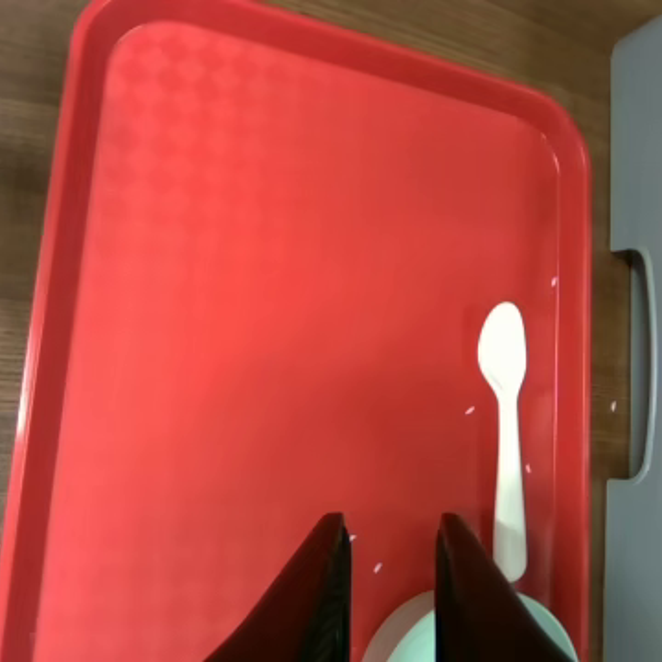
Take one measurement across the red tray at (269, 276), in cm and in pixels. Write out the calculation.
True size: about 29.9 cm
Edge pixels: (32, 331), (589, 331)
Size in pixels = 589 - 32 = 557 px
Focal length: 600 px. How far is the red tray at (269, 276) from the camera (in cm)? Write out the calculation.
Depth = focal length * true size / size in pixels = 600 * 29.9 / 557 = 32.2 cm
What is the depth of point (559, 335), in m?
0.38
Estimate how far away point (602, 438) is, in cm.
38.7
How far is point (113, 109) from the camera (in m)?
0.29
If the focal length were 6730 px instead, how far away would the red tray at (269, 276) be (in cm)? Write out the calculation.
Depth = focal length * true size / size in pixels = 6730 * 29.9 / 557 = 361.3 cm
